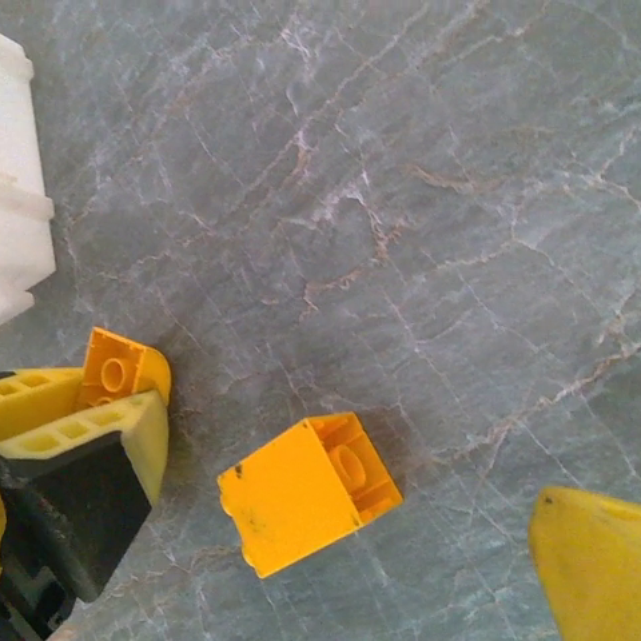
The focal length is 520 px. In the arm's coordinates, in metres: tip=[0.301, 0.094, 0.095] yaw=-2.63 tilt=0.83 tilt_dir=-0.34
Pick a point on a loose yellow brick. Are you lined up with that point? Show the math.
Loose yellow brick: at (307, 494)
Spot straight below the gripper: (421, 461)
Offset right in the image ≈ -0.020 m
Offset up in the image ≈ -0.007 m
Image right, in the arm's axes = (cos(yaw), sin(yaw)) = (cos(-2.63), sin(-2.63)) = (-0.872, -0.490)
Image up, in the arm's axes = (-sin(yaw), cos(yaw)) = (0.490, -0.872)
Move = offset right × image right + offset up × image up = -0.020 × (-0.872, -0.490) + (-0.007) × (0.490, -0.872) = (0.014, 0.016) m
Target = tip + move = (0.301, 0.094) + (0.014, 0.016) = (0.315, 0.110) m
Distance to move = √(0.014² + 0.016²) = 0.021 m
Lined up (within 0.02 m)? 0.021 ≥ 0.02, so no
